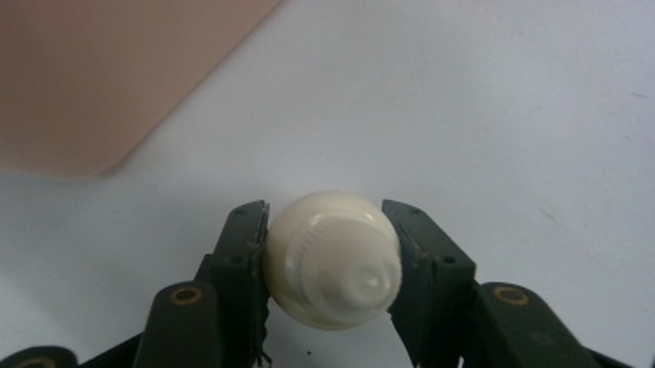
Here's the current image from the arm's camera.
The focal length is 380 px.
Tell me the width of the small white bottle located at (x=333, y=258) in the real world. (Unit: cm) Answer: Around 2.9 cm, I'd say.
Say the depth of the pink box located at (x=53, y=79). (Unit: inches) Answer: I'd estimate 5.2 in.
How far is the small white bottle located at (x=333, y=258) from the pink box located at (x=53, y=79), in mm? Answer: About 122 mm, straight-line.
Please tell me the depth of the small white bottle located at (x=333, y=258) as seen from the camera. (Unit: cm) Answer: About 7.5 cm from the camera.
